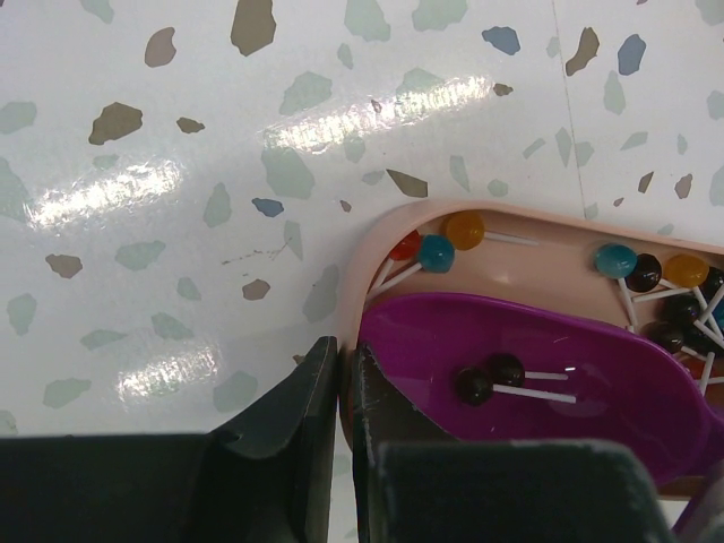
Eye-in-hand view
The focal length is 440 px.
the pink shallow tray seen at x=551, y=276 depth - 18 cm.
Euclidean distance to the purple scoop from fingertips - 11 cm.
